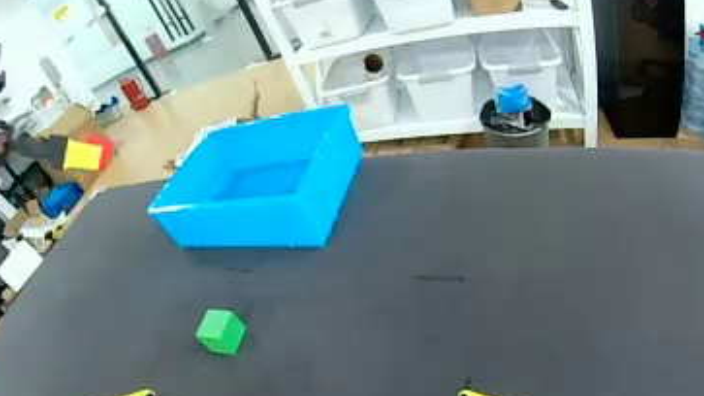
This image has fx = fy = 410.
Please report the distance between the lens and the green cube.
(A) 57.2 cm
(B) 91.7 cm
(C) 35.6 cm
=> C
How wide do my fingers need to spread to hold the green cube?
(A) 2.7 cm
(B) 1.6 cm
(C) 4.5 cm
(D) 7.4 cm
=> C
